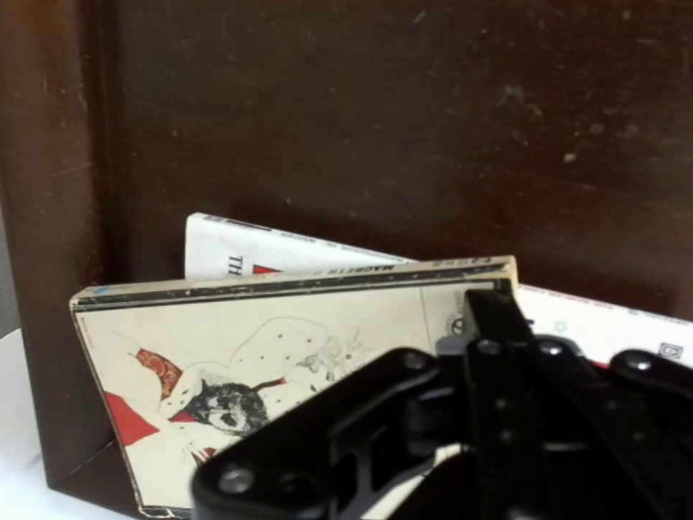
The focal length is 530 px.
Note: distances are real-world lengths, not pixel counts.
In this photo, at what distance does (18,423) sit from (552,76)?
0.394m

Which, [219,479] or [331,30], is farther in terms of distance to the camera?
[331,30]

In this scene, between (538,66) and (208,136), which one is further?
(208,136)

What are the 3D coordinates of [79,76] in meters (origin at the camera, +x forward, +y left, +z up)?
(0.220, 0.105, 0.073)

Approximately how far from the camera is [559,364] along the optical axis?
0.118 m

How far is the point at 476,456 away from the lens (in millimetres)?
84

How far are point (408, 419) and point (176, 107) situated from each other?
6.59 inches

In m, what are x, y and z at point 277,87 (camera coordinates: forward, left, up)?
(0.206, 0.026, 0.066)

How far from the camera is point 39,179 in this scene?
22.8 cm

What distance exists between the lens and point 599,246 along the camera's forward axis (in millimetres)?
186

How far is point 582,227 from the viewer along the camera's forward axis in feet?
0.611

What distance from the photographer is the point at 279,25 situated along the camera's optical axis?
198mm

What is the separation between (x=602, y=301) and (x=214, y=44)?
178 millimetres

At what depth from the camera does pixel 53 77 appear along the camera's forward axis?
215 millimetres

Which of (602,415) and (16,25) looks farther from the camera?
(16,25)

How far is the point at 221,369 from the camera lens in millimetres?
209

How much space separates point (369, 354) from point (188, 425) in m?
0.089
